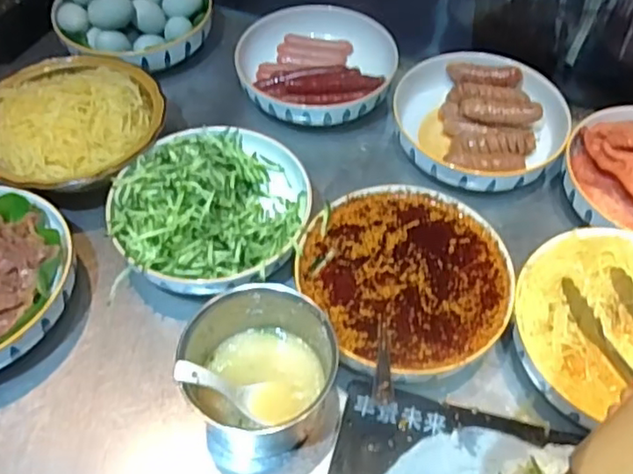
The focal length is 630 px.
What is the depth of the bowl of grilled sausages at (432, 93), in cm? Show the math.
Opposite edges: (393, 121), (571, 121)
Actual size ≈ 24.0 cm
Size in pixels = 571 − 393 = 178 px
Depth = focal length × actual size / size in pixels = 630 × 24.0 / 178 = 84.9 cm
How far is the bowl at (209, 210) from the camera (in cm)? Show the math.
Opposite edges: (105, 208), (312, 208)
Actual size ≈ 23.7 cm
Size in pixels = 312 − 105 = 207 px
Depth = focal length × actual size / size in pixels = 630 × 23.7 / 207 = 72.1 cm
